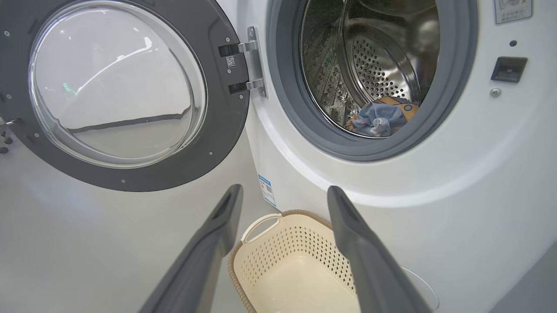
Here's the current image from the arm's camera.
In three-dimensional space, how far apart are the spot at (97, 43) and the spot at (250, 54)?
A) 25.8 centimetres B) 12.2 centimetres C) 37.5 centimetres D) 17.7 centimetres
A
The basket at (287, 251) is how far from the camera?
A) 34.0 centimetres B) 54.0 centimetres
B
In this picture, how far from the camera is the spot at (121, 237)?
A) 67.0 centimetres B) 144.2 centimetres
A
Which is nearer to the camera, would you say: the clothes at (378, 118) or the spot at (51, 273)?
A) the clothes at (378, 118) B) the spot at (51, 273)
A
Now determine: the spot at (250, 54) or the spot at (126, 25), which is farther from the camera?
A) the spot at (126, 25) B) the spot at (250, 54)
B
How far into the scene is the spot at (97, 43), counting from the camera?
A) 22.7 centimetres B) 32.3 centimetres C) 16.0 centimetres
B
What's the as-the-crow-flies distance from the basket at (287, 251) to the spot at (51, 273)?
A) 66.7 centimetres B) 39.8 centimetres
A
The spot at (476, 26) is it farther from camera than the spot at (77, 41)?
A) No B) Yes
A
